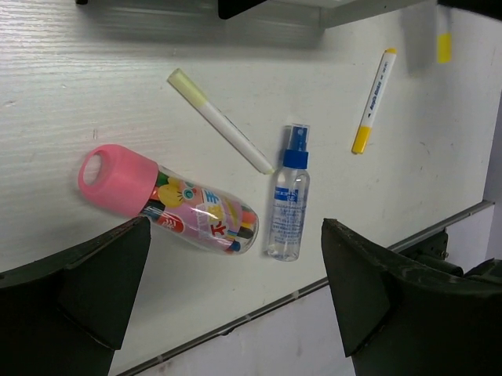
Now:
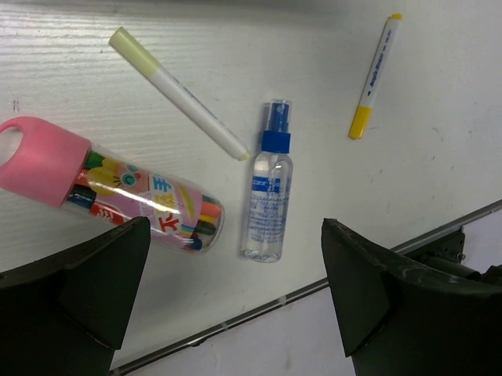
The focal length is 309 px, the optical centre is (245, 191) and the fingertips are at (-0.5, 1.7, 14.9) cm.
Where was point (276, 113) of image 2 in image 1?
[297, 135]
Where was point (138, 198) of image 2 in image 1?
[196, 209]
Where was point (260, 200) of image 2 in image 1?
[283, 208]
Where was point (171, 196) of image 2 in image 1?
[219, 206]
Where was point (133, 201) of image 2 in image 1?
[192, 212]
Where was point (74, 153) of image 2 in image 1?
[150, 174]
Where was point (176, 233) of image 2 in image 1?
[223, 237]
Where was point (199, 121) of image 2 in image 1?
[235, 143]
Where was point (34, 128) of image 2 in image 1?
[120, 154]
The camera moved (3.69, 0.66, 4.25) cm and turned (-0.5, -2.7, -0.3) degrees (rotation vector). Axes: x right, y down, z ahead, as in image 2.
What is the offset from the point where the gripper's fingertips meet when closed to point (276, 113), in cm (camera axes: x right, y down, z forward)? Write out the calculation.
Same point in image 1: (297, 135)
Lens distortion: small
Without the rotation = (297, 135) rotated by (0.5, 2.7, 0.3) degrees = (313, 132)
Disparity in x = 313 − 276 = 37 px
Pixels from centre = 313 − 245 = 68 px
Depth = (focal length × move right − pixels from centre × move ahead) ÷ disparity = (309 × 3.69 − 68 × 4.25) ÷ 37 = (1140.21 − 289) ÷ 37 = 851.21 ÷ 37 = 23.0 cm
Right of the camera = (x − centre x) × depth ÷ focal length = (276 − 245) × 23.0 ÷ 309 = 2.3 cm
Down from the camera = (y − centre y) × depth ÷ focal length = (113 − 191) × 23.0 ÷ 309 = -5.8 cm
Offset = (right, down, depth) − fingertips = (2.3, -5.8, 23.0) − (-0.5, 1.7, 14.9) = (2.8, -7.5, 8.1) cm
Between the fingers? no
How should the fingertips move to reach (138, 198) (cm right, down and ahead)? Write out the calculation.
Same point in image 1: (196, 209)
Lens distortion: small
Without the rotation = (196, 209) rotated by (0.5, 2.7, 0.3) degrees = (211, 206)
Disparity in x = 211 − 138 = 73 px
Pixels from centre = 211 − 245 = -34 px
Depth = (focal length × move right − pixels from centre × move ahead) ÷ disparity = (309 × 3.69 − (-34) × 4.25) ÷ 73 = (1140.21 − (-144.5)) ÷ 73 = 1284.71 ÷ 73 = 17.6 cm
Right of the camera = (x − centre x) × depth ÷ focal length = (138 − 245) × 17.6 ÷ 309 = -6.1 cm
Down from the camera = (y − centre y) × depth ÷ focal length = (198 − 191) × 17.6 ÷ 309 = 0.4 cm
Offset = (right, down, depth) − fingertips = (-6.1, 0.4, 17.6) − (-0.5, 1.7, 14.9) = (-5.6, -1.3, 2.7) cm
Between the fingers? no
